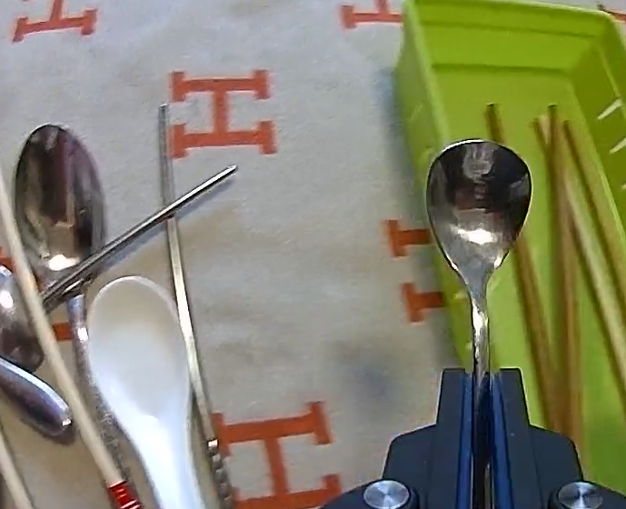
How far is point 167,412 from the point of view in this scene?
20.1cm

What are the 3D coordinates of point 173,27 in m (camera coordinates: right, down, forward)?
(-0.074, -0.108, 0.255)

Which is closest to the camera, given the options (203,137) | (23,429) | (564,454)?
(564,454)

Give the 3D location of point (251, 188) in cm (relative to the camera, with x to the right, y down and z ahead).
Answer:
(-2.7, -2.7, 23.6)

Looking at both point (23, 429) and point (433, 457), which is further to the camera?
point (23, 429)

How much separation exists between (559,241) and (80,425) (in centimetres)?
22.1

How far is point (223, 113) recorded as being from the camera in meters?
0.244

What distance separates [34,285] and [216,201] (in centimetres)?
8.4

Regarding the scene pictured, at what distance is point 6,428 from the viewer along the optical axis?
7.58 inches

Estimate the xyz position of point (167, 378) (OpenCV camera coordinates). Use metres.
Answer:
(-0.057, 0.046, 0.206)

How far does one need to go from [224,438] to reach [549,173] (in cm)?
19.3

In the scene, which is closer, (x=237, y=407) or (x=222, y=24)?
(x=237, y=407)

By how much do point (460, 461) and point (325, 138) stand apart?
0.184 m

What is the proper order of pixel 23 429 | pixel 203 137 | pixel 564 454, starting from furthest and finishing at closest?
pixel 203 137 → pixel 23 429 → pixel 564 454

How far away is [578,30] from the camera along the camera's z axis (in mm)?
249

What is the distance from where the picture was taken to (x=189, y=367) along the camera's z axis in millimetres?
208

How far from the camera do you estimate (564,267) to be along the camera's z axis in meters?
0.236

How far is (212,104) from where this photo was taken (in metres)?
0.245

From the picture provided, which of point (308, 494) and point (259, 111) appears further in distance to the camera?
point (259, 111)

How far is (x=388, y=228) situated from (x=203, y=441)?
0.382 ft

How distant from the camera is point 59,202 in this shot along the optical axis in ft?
0.668

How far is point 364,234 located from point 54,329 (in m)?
0.136

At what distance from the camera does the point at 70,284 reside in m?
0.208
